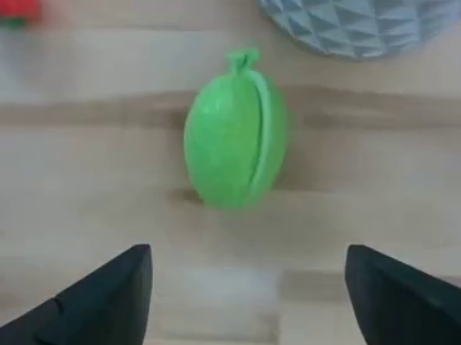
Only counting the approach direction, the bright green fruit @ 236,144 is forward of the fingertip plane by 85 millimetres.
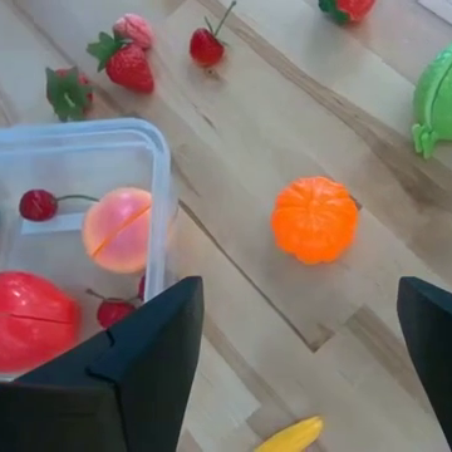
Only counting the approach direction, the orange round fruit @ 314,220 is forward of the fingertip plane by 123 millimetres.
